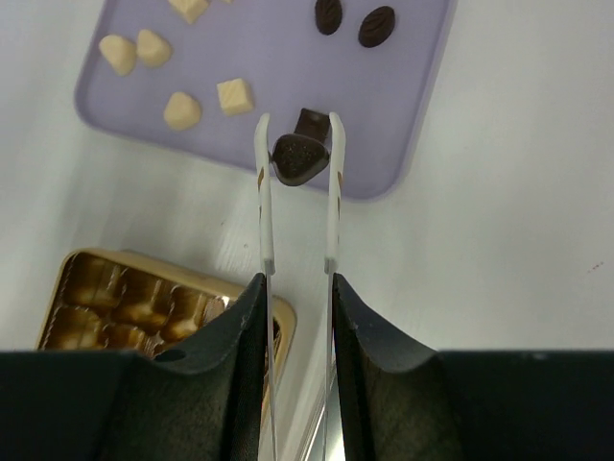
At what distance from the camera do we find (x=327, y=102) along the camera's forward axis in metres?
0.327

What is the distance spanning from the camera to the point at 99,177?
1.141ft

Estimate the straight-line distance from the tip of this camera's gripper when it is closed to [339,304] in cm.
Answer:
3.7

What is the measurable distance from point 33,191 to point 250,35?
254mm

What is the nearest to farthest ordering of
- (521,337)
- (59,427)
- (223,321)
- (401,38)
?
(59,427) < (223,321) < (521,337) < (401,38)

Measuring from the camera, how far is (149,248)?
0.336 meters

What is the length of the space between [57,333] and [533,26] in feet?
1.511

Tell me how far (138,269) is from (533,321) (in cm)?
30.7

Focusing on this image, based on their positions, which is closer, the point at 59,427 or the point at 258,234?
the point at 59,427

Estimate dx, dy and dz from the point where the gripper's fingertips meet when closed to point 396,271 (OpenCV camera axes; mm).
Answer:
(77, 12, 161)

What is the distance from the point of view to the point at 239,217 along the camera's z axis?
1.080 ft

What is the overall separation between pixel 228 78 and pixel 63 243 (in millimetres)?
216

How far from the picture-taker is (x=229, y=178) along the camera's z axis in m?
0.333

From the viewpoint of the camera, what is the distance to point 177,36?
34.8cm

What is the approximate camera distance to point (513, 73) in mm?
312

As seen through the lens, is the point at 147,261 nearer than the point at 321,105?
Yes

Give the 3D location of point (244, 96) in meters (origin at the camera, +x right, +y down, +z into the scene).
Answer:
(-0.052, -0.116, 0.321)

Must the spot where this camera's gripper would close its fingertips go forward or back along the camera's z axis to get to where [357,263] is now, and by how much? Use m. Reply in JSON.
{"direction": "forward", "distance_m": 0.165}

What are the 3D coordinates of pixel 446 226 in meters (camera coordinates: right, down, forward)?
(0.116, -0.004, 0.308)

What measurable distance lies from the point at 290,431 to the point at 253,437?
24.9cm

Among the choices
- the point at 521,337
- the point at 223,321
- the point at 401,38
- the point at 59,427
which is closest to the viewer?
the point at 59,427

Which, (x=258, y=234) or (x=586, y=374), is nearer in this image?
(x=586, y=374)

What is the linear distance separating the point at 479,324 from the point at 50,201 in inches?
15.67

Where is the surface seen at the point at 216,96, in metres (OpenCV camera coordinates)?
(-0.081, -0.122, 0.339)

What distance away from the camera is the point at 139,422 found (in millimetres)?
36

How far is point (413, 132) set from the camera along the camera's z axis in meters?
0.315

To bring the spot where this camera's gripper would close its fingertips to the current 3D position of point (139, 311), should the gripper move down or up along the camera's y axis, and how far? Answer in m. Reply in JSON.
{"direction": "down", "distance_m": 0.042}
